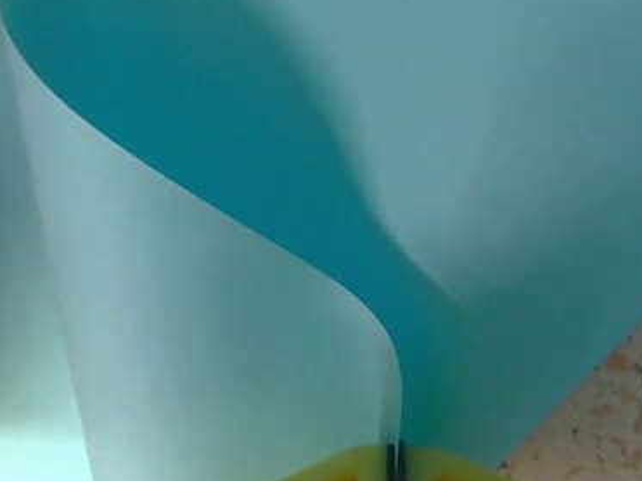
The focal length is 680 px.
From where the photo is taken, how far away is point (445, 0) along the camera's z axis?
0.086 metres

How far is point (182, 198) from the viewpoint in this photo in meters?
0.101

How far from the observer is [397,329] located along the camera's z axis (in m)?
0.097

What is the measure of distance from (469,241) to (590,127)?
0.022 meters

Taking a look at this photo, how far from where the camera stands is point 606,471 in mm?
93

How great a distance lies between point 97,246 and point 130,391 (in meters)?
0.023

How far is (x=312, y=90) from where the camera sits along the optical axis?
9.4cm

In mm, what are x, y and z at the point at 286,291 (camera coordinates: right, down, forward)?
(-5, 7, 100)

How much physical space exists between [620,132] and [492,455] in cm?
4.9

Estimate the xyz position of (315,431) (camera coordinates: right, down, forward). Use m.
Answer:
(-0.001, 0.029, 0.103)

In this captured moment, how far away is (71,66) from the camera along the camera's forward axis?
10.2 cm

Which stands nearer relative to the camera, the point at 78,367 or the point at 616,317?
the point at 616,317

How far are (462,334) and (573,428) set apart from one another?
0.021 metres

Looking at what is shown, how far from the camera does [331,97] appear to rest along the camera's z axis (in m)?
0.093

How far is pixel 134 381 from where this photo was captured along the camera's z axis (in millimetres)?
109
